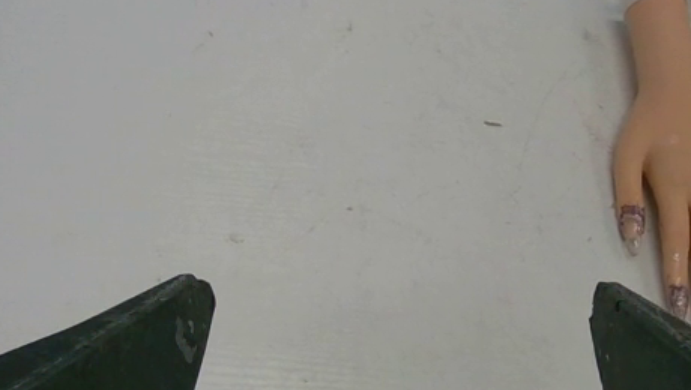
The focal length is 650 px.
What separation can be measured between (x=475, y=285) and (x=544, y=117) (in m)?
0.146

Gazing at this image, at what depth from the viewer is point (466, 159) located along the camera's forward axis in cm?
43.3

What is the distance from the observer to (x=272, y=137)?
0.425 m

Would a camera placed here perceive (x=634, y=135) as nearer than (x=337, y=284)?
No

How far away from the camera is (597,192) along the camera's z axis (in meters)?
0.433

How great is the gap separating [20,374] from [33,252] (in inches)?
12.07

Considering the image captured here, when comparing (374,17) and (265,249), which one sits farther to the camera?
(374,17)

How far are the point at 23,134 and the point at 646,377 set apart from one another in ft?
1.283

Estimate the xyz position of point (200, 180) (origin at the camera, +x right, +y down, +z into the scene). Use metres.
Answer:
(-0.086, -0.008, 0.404)

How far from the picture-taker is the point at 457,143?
1.439 ft

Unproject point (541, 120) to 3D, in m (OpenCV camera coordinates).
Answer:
(0.141, -0.053, 0.456)

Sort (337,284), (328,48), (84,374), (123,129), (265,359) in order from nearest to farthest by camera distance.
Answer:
(84,374)
(265,359)
(337,284)
(123,129)
(328,48)

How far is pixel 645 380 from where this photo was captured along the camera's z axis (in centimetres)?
10.6

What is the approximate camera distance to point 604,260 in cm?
40.8

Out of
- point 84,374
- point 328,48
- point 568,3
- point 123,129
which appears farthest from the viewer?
point 568,3

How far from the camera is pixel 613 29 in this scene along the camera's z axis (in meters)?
0.510

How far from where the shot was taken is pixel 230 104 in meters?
0.433

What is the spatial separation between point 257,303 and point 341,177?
0.319 ft

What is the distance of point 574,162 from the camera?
0.442 meters

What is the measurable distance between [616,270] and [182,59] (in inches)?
12.49

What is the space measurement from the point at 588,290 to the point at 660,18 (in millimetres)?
212

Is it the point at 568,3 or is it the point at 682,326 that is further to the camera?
the point at 568,3

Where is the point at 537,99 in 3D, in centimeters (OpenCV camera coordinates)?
(14.0, -7.0, 46.5)
